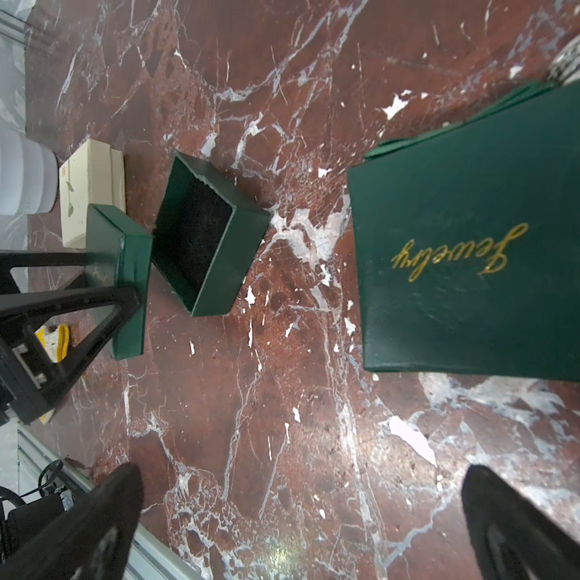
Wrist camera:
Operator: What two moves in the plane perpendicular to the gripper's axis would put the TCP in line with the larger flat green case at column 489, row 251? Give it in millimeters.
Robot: right: 64 and up: 50
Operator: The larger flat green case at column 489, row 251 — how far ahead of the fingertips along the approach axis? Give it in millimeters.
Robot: 42
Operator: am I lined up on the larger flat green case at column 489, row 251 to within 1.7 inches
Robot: no
